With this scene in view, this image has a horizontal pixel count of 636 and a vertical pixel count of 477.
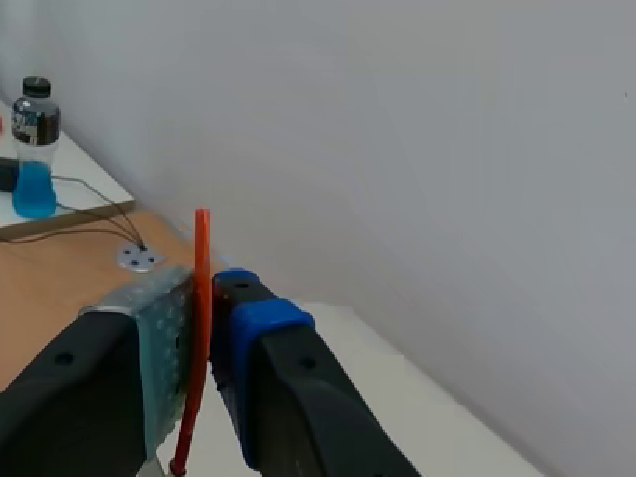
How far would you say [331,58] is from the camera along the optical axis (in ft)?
2.442

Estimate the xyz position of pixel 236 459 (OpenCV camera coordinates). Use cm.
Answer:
(-6.2, 16.7, 45.0)

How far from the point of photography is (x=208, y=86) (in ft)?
2.958

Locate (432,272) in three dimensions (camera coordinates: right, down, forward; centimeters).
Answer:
(13.2, 4.0, 72.2)

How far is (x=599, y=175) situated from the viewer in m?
0.577

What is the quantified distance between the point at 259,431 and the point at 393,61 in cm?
63.9

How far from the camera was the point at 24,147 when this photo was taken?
2.940ft

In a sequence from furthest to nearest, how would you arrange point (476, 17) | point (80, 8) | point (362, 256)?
1. point (80, 8)
2. point (362, 256)
3. point (476, 17)

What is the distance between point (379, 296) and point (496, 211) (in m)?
0.196

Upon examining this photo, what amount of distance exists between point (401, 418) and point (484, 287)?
20.8 centimetres

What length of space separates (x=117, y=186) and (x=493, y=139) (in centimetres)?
70.9

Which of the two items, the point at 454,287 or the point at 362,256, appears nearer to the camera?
the point at 454,287

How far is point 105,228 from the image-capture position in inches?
39.29

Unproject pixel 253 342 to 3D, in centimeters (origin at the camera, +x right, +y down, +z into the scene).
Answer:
(-1.1, 1.7, 9.8)

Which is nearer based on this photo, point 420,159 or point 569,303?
point 569,303

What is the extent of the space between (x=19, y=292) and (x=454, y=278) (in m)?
0.583

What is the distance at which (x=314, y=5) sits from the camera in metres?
0.744

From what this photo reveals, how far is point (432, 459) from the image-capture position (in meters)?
0.508

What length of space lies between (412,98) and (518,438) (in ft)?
1.301

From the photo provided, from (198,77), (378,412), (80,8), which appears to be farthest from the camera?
(80,8)

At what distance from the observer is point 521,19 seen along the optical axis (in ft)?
1.943

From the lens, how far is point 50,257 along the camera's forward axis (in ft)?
2.944
